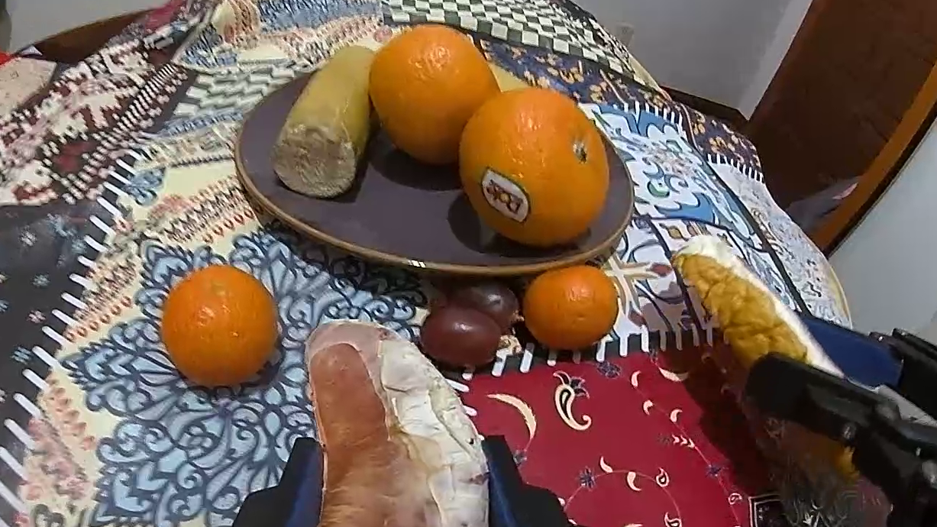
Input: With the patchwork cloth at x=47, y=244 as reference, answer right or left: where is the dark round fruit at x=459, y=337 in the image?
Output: right
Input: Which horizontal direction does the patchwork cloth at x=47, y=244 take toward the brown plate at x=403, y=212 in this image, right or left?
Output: right
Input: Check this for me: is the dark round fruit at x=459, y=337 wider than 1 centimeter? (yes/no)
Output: yes
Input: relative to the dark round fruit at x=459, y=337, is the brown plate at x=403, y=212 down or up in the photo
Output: up
